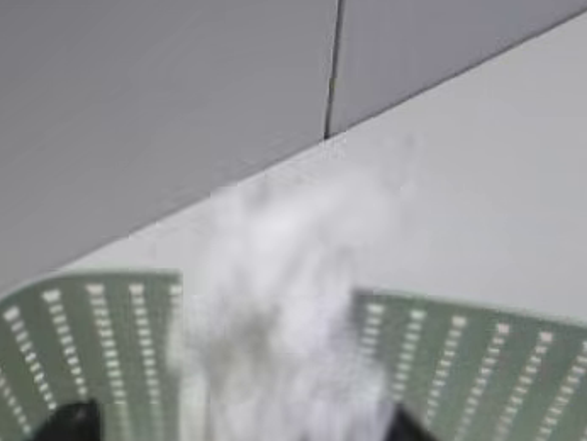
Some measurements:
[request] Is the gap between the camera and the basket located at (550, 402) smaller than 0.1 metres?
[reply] no
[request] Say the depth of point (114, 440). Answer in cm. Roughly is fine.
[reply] roughly 28 centimetres
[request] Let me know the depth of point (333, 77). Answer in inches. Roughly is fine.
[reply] roughly 15 inches
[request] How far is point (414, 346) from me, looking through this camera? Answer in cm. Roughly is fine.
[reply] roughly 24 centimetres
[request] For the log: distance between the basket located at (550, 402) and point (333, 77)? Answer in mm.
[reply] roughly 193 millimetres
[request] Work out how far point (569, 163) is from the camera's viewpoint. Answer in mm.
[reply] roughly 414 millimetres
